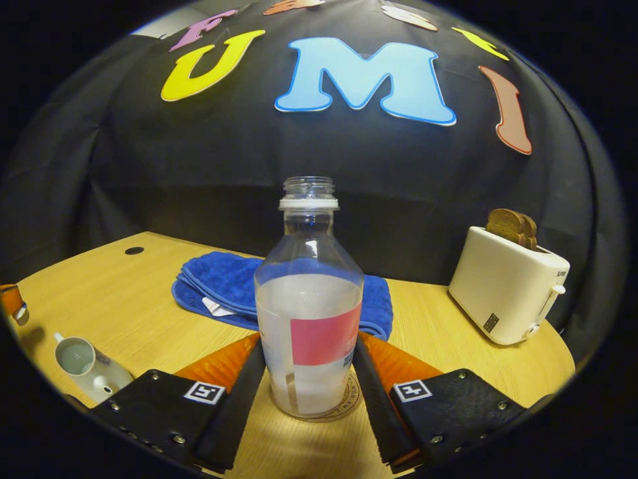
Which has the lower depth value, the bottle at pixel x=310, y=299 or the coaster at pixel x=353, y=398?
the bottle
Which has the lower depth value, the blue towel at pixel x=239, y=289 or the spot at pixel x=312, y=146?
the blue towel at pixel x=239, y=289
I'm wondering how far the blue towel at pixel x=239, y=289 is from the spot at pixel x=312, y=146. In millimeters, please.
roughly 267 millimeters
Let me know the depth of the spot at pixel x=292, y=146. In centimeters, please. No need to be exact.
roughly 32 centimeters
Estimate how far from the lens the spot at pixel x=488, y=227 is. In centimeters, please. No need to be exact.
roughly 24 centimeters
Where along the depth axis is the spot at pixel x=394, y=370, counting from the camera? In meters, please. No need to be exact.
roughly 0.08 meters
